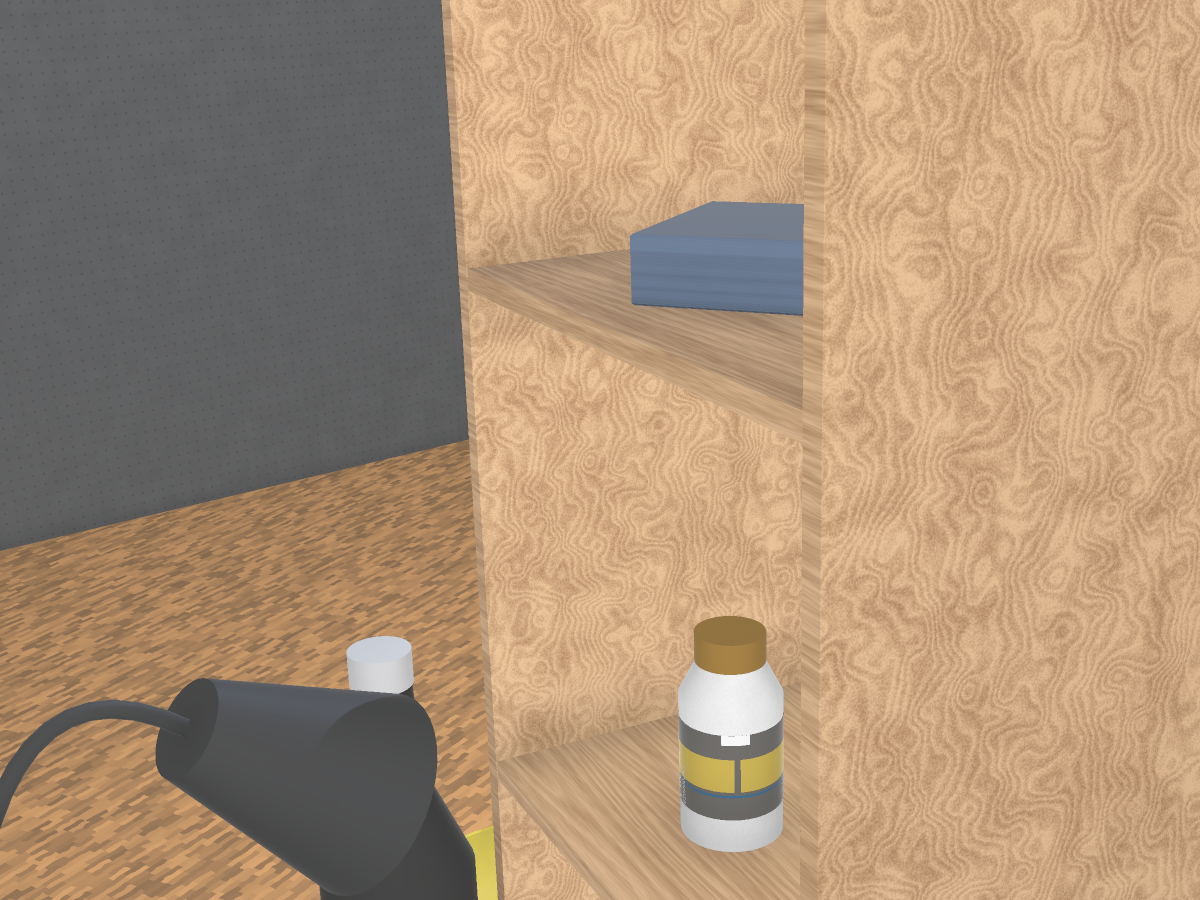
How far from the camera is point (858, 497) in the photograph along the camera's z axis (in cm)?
43.1

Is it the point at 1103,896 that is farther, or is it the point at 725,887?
the point at 725,887

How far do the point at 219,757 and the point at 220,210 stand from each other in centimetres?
324.3

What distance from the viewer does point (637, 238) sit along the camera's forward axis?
56.0cm

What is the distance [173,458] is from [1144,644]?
3438 millimetres

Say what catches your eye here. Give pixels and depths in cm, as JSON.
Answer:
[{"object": "bottle", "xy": [731, 739], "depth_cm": 62.5}]

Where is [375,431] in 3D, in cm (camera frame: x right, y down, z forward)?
(-59.2, -4.9, 404.0)

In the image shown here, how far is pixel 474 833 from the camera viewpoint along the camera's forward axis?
3.408ft

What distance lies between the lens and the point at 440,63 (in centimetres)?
391.3

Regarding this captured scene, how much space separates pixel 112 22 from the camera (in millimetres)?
3401

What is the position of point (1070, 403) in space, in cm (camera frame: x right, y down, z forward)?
(14.1, -1.4, 45.8)

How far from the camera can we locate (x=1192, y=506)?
1.615ft

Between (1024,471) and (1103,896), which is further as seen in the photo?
(1103,896)

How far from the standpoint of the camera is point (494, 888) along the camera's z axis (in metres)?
1.031

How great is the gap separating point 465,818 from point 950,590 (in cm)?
197.2

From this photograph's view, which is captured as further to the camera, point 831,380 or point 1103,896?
point 1103,896

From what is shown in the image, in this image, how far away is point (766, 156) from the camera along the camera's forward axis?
70.1 centimetres

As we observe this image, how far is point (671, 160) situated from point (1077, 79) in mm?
274
